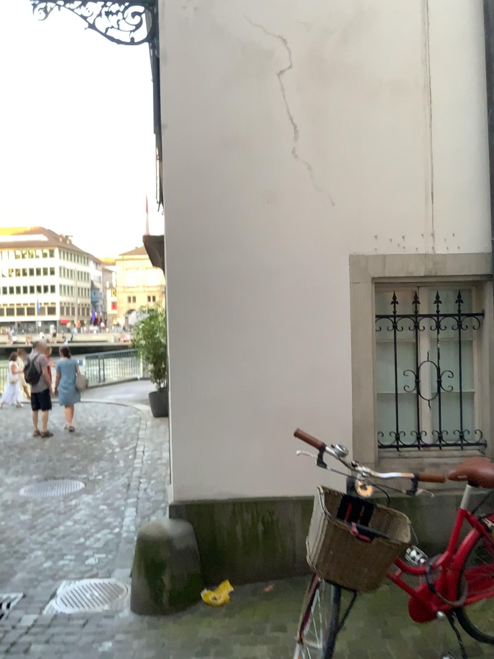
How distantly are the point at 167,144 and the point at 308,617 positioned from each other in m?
2.90

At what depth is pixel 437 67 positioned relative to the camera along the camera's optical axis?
3658mm

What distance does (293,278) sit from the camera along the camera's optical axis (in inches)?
143

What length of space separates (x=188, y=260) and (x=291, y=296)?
2.35 ft

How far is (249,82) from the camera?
142 inches

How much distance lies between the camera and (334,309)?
365cm

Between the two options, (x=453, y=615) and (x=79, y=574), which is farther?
(x=79, y=574)

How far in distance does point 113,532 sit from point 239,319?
229 cm

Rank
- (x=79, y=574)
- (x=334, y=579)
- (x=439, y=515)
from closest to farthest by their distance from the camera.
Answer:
(x=334, y=579) → (x=439, y=515) → (x=79, y=574)

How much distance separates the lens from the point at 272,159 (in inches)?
142

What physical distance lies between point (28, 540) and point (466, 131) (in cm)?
446

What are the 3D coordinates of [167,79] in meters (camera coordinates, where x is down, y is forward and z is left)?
(-1.59, 3.61, 0.52)

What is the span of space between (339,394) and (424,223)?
4.13 feet

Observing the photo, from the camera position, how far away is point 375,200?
3.64 meters

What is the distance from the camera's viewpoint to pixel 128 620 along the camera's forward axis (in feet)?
10.3

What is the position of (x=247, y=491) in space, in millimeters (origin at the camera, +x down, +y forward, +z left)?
(1117, 3635, -7)

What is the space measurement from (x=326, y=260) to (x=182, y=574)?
2.17 metres

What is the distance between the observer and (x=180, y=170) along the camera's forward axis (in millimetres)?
3592

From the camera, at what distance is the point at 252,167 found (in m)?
3.61

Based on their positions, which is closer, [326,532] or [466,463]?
[326,532]

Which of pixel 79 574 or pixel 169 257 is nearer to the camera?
pixel 169 257

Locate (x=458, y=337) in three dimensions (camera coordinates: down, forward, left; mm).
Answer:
(106, 3914, -1507)

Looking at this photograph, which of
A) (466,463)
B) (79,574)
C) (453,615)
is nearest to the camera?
(466,463)
